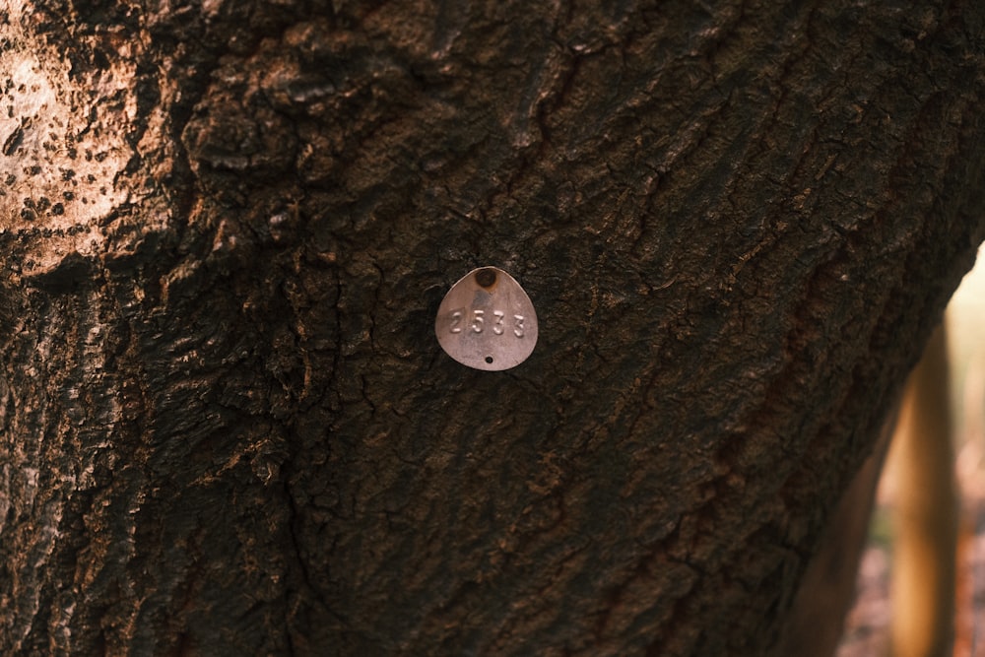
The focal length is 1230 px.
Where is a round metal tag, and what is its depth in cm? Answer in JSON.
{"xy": [487, 321], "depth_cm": 37.3}
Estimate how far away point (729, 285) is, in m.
0.381
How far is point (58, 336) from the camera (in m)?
0.373
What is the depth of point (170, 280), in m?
0.360
